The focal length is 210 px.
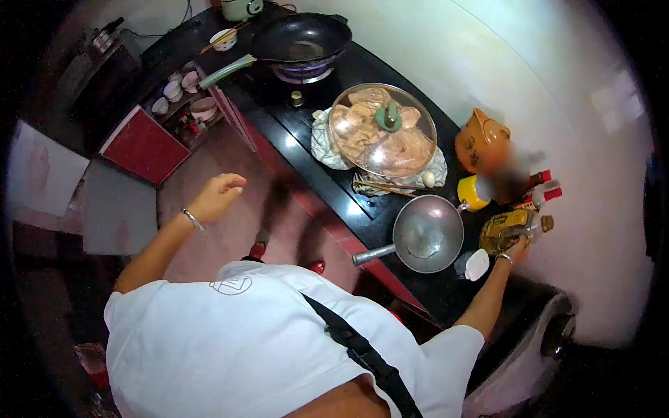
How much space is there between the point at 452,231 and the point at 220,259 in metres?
1.366

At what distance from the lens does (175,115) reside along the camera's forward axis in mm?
1111

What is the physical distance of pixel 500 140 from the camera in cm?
47.7

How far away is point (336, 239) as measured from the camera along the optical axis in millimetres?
1273

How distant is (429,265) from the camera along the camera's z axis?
52.7 centimetres

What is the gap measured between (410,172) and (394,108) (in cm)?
19.3

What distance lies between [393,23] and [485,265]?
3.546ft

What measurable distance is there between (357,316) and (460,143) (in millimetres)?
619

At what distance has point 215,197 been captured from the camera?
31.6 centimetres

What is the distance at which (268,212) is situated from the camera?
1298 millimetres

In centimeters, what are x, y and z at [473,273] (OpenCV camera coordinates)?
(40.0, 18.9, 49.3)

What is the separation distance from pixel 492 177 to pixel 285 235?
1.163 metres

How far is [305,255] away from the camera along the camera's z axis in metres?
1.320

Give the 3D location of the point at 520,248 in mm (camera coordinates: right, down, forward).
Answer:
(488, 108, 389)

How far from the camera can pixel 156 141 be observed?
1090mm

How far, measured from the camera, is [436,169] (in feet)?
2.020

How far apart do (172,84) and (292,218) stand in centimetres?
121.7

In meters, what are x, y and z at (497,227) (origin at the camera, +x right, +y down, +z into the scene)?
(0.514, 0.065, 0.522)
